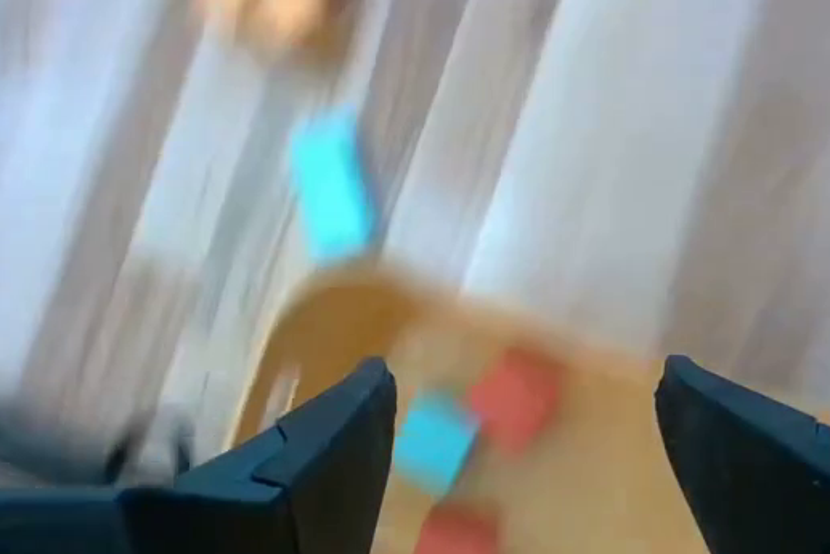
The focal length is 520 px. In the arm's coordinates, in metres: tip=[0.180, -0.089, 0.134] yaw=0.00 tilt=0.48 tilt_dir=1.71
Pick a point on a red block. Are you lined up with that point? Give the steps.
Red block: pixel (512, 399)
Going straight down, the gripper lands at: (520, 370)
Offset right in the picture ~ -0.004 m
Offset up in the picture ~ -0.012 m
Picture right, in the arm's axes = (cos(yaw), sin(yaw)) = (cos(0.00), sin(0.00)) = (1.000, 0.000)
Picture up, in the arm's axes = (-sin(yaw), cos(yaw)) = (0.000, 1.000)
Move = offset right * picture right + offset up * picture up = -0.004 * (1.000, 0.000) + (-0.012) * (0.000, 1.000) = (-0.004, -0.012) m
New position = tip + move = (0.180, -0.089) + (-0.004, -0.012) = (0.176, -0.101) m
Distance to move = sqrt((-0.004)**2 + (-0.012)**2) = 0.013 m
Lined up (within 0.02 m)? 0.013 < 0.02, so yes
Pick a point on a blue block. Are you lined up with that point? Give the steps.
Blue block: pixel (442, 426)
Going straight down, the gripper lands at: (520, 370)
Offset right in the picture ~ -0.035 m
Offset up in the picture ~ -0.025 m
Picture right, in the arm's axes = (cos(yaw), sin(yaw)) = (cos(0.00), sin(0.00)) = (1.000, 0.000)
Picture up, in the arm's axes = (-sin(yaw), cos(yaw)) = (0.000, 1.000)
Move = offset right * picture right + offset up * picture up = -0.035 * (1.000, 0.000) + (-0.025) * (0.000, 1.000) = (-0.035, -0.025) m
New position = tip + move = (0.180, -0.089) + (-0.035, -0.025) = (0.145, -0.114) m
Distance to move = sqrt((-0.035)**2 + (-0.025)**2) = 0.043 m
Lined up (within 0.02 m)? 0.043 >= 0.02, so no
